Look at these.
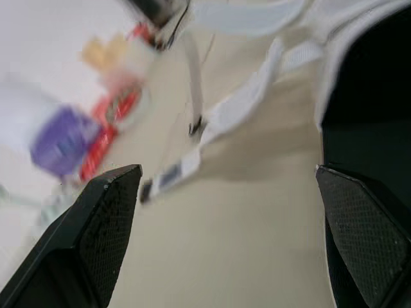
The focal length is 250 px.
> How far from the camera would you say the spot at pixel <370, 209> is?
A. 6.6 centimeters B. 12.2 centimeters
A
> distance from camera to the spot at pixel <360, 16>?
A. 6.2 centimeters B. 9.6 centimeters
B
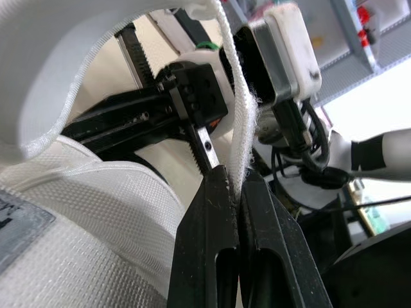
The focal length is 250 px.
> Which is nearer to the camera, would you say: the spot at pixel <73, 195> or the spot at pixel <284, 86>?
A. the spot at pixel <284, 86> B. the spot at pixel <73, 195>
B
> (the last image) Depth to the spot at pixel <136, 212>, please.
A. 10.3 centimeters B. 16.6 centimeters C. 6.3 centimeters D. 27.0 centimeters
A
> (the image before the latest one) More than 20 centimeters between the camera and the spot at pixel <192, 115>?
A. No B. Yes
B
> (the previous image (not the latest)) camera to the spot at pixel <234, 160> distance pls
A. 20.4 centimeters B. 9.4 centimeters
A
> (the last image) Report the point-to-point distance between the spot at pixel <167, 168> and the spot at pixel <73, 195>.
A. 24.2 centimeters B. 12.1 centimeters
B
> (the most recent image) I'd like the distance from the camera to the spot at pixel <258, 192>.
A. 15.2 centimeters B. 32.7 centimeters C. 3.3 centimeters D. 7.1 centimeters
D
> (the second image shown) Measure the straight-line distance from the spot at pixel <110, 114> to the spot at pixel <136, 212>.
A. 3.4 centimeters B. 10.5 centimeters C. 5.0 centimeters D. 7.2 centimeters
C
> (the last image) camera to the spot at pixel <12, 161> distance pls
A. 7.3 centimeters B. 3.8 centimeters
A
